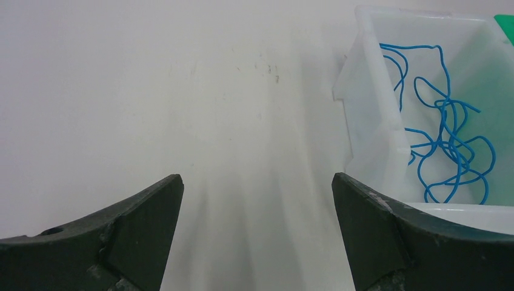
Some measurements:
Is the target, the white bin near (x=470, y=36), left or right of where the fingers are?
Right
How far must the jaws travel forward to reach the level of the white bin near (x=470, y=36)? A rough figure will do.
14 centimetres
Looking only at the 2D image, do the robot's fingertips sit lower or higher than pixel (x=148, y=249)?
Higher
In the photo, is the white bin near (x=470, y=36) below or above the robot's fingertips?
Above
